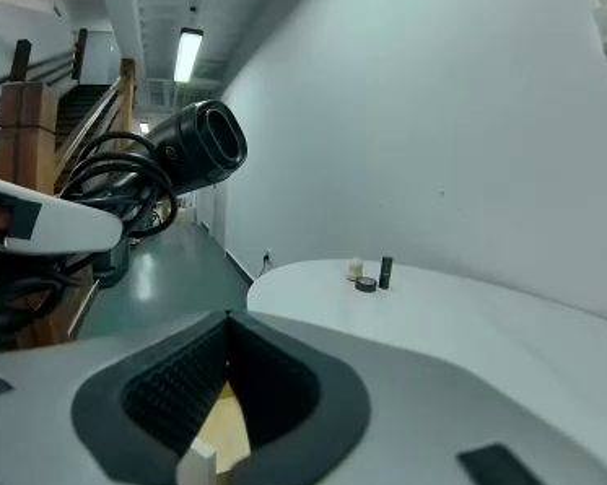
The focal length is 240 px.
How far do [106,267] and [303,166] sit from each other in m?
1.860

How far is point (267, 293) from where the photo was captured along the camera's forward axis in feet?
1.832

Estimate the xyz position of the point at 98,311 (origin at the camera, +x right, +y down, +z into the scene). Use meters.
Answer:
(-1.444, 0.605, 1.424)

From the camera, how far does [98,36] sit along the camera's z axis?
2568 mm

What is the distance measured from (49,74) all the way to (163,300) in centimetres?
372.6

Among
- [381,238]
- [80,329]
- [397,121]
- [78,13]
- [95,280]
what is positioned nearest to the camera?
[397,121]

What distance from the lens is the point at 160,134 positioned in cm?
15.2

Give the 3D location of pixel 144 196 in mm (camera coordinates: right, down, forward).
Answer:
(-117, -31, 154)

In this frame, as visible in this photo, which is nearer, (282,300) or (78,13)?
(282,300)

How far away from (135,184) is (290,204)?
1.470 metres

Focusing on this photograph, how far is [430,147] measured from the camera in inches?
30.87

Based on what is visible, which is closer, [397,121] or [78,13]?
[397,121]

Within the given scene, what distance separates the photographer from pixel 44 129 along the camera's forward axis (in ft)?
1.449

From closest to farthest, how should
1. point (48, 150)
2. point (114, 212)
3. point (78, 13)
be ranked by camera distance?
point (114, 212) → point (48, 150) → point (78, 13)

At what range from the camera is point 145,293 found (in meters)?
1.859

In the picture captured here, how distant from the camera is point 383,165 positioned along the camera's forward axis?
3.157 ft

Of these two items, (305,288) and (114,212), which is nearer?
(114,212)

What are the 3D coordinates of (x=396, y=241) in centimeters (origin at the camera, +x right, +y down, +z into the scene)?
(34.6, 0.4, 95.3)

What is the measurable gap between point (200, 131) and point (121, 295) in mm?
2191

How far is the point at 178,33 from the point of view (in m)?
1.791

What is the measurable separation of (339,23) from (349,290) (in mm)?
1261

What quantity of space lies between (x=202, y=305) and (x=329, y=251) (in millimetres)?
1195

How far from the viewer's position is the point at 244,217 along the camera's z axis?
2.341 metres
